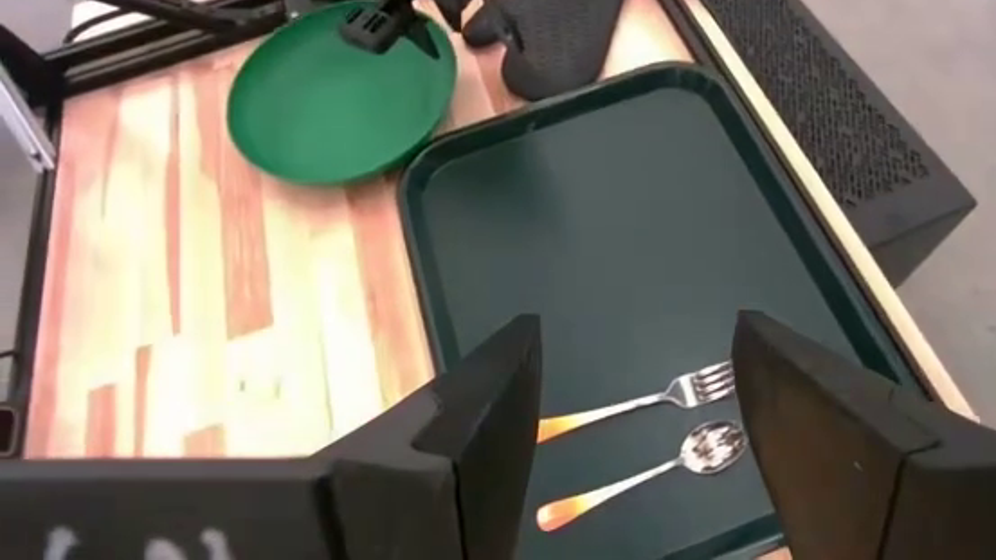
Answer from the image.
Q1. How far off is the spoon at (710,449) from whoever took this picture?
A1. 18.0 inches

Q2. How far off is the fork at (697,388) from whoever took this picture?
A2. 19.0 inches

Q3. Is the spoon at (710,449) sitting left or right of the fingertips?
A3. right

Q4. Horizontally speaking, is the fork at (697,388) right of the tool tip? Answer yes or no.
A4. yes

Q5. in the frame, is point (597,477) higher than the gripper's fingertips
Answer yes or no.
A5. no

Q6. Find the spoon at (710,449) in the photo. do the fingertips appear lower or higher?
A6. higher

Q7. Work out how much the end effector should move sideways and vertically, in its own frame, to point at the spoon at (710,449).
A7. right: 3.7 inches and down: 10.3 inches

